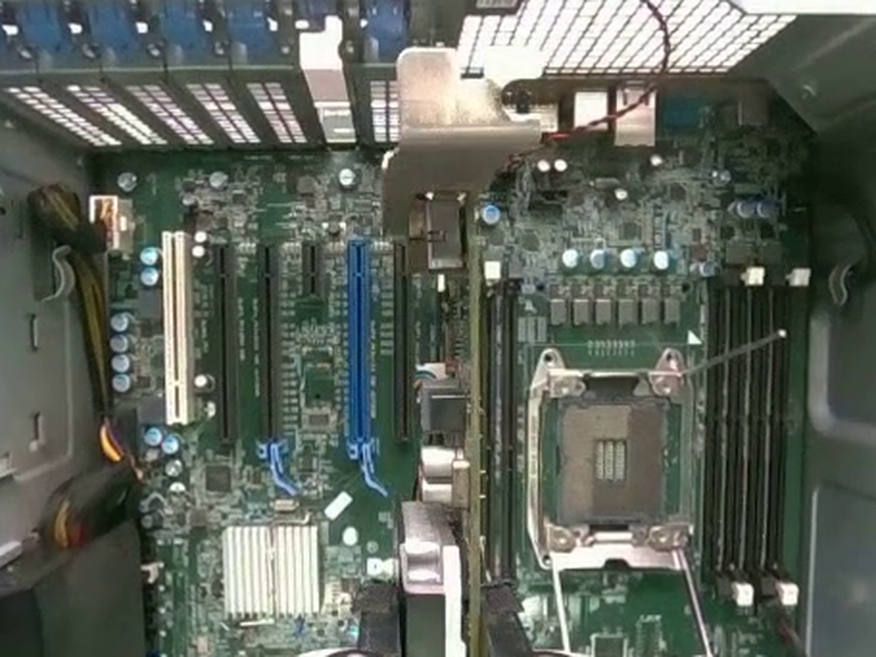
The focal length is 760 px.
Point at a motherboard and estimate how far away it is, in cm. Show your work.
Location: (292, 369)
Opposite edges: (114, 395), (802, 395)
Apparent span = 802 - 114 = 688 px
Real span ≈ 32.2 cm
Distance from the camera = focal length × real span / apparent span = 760 × 32.2 / 688 = 35.6 cm
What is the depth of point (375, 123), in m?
0.307
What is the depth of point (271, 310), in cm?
35.2
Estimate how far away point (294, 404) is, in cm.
35.5
